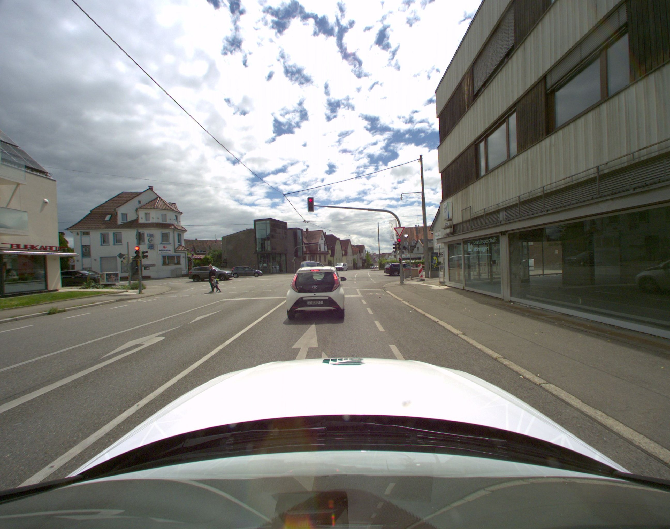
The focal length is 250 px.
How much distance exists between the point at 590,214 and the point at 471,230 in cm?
461

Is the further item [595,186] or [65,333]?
[65,333]

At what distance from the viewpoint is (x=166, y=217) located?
37855 mm

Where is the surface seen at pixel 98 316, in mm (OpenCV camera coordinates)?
(-8711, 1913, 9035)

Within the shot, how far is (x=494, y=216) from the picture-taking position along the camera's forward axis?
8864 mm

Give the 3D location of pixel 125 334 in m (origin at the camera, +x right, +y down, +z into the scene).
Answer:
(-5.18, 1.71, 6.06)

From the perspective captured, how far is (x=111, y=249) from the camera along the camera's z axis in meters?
35.9

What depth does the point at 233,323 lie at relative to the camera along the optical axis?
6822 mm

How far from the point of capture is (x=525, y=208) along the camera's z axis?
7.34m

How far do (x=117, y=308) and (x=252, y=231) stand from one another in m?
37.7

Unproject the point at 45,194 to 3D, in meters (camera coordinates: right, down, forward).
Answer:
(-18.92, -4.36, 16.12)

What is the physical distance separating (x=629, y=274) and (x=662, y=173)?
293 inches

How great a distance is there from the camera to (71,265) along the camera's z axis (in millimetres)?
33962

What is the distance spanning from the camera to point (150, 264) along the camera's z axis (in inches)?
1433

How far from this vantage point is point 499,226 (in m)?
8.13

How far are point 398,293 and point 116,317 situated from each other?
1126cm

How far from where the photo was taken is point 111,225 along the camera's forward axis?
118 ft

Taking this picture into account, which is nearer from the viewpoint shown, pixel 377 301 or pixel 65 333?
pixel 65 333

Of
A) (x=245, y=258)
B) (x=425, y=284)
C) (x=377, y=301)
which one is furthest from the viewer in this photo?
(x=245, y=258)

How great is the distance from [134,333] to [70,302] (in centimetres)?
1021

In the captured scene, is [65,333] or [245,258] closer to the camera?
[65,333]

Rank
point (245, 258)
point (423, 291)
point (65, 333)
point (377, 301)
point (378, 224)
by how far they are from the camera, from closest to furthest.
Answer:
point (65, 333), point (377, 301), point (423, 291), point (245, 258), point (378, 224)

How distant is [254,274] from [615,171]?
1230 inches
